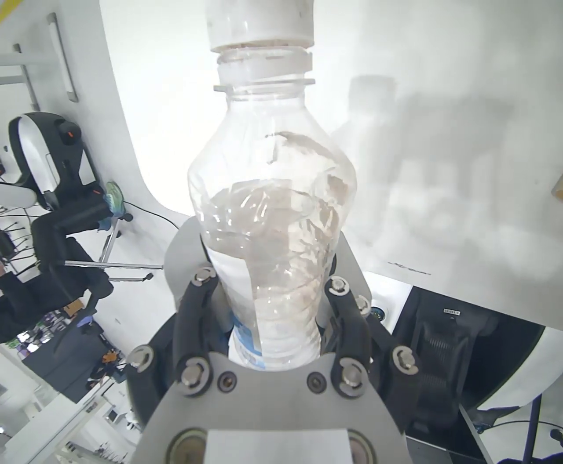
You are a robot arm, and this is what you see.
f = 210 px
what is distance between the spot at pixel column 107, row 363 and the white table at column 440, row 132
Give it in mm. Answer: 6590 millimetres
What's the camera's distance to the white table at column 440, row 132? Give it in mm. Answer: 136 millimetres
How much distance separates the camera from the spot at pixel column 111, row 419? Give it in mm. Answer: 4120 millimetres
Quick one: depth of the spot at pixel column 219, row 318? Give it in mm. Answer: 91 millimetres
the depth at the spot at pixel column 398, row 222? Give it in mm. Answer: 177 millimetres
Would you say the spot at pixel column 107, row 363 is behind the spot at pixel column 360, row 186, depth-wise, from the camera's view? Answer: yep
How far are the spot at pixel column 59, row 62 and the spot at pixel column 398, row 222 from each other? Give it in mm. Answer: 1903 millimetres
